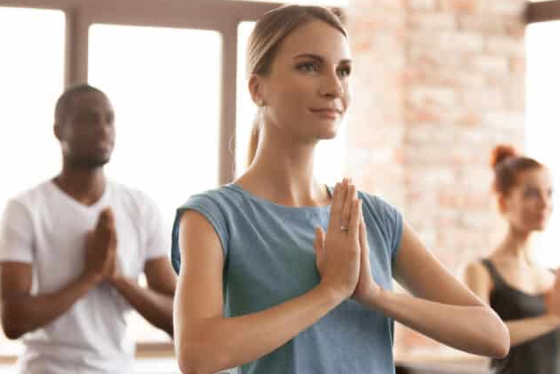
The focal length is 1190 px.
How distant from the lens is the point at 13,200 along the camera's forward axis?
3181 millimetres

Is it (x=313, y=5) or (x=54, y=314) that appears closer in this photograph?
(x=313, y=5)

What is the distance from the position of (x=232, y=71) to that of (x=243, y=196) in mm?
4502

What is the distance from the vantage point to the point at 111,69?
5.98 metres

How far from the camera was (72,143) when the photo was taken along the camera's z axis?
3.26 metres

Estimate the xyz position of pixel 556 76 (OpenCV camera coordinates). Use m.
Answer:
(1.40, -0.56, 6.03)

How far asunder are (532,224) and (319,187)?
1916mm

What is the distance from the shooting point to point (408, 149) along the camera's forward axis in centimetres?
587

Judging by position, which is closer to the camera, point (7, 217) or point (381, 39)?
point (7, 217)

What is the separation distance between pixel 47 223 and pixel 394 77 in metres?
3.04

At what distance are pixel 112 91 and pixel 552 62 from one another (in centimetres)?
223

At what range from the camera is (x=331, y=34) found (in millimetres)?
1680

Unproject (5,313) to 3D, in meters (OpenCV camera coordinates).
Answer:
(-0.72, 0.33, 3.12)

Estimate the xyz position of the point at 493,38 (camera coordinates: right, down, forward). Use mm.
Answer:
(1087, -756, 6062)

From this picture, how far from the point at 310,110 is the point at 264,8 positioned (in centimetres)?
458

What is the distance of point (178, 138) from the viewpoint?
6.09 m

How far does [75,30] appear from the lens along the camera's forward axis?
5.92 metres

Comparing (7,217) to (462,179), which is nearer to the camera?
(7,217)

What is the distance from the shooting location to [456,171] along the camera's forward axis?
595 cm

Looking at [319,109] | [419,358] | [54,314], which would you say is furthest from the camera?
[419,358]

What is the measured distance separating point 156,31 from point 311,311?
4665mm

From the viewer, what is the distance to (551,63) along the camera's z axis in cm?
606

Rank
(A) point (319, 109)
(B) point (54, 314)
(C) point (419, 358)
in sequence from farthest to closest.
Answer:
1. (C) point (419, 358)
2. (B) point (54, 314)
3. (A) point (319, 109)
